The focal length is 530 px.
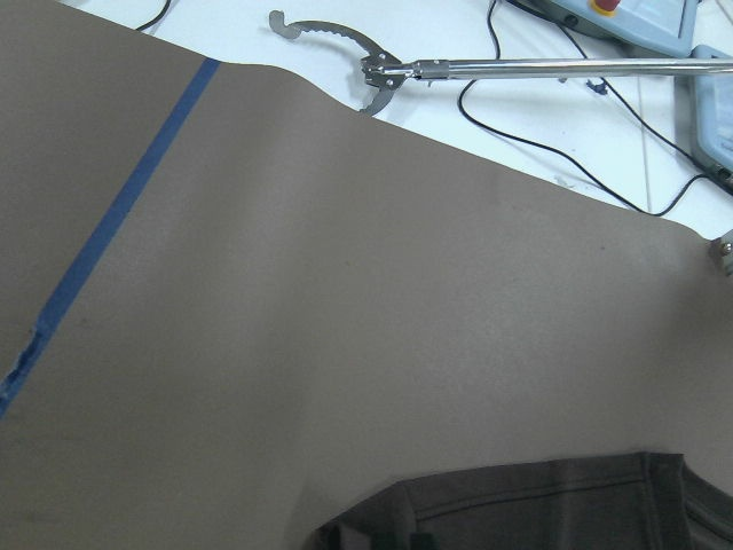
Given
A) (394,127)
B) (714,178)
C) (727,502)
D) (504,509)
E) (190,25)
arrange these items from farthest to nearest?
(714,178) → (190,25) → (394,127) → (727,502) → (504,509)

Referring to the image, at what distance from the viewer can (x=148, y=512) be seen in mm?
212

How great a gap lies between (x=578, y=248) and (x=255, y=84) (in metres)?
0.23

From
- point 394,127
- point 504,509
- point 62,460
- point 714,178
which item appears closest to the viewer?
point 62,460

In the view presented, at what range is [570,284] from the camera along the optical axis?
0.33 meters

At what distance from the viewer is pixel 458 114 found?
541mm

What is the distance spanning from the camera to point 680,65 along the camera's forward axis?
597 millimetres

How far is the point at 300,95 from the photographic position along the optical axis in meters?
0.35

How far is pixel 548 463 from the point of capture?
0.872ft

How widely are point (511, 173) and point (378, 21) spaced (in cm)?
31.8

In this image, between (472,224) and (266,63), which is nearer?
(472,224)

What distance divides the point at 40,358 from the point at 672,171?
610mm

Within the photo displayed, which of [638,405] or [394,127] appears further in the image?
[394,127]

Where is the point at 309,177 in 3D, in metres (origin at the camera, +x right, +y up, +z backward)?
(-0.034, 0.060, -0.316)

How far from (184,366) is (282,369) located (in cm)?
4.4

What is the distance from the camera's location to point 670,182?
0.57m

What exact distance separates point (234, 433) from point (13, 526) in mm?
87

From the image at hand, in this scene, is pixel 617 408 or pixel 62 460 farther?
pixel 617 408

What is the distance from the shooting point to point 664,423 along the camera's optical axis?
296mm

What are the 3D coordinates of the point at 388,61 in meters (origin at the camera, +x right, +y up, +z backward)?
(0.021, 0.211, -0.517)

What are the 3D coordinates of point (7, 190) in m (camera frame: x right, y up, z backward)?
(-0.179, 0.044, -0.264)

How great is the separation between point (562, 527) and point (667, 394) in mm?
109

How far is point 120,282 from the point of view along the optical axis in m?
0.26
